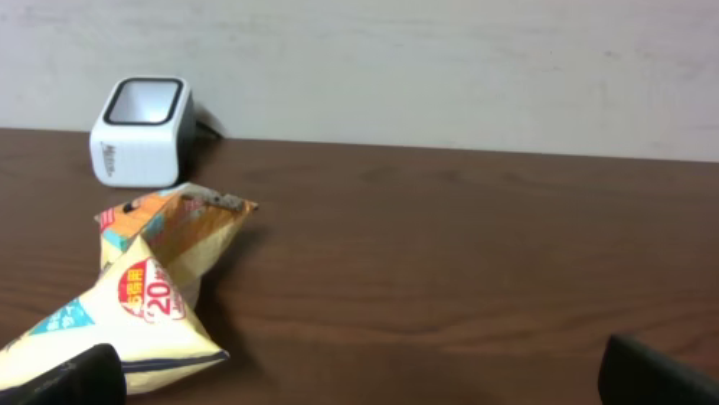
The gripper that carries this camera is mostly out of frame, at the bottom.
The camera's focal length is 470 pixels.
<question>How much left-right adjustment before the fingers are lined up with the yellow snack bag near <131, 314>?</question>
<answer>left by 4.3 inches</answer>
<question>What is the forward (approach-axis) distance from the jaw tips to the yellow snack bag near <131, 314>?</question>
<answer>4.5 inches</answer>
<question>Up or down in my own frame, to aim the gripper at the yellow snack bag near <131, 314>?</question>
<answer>down</answer>
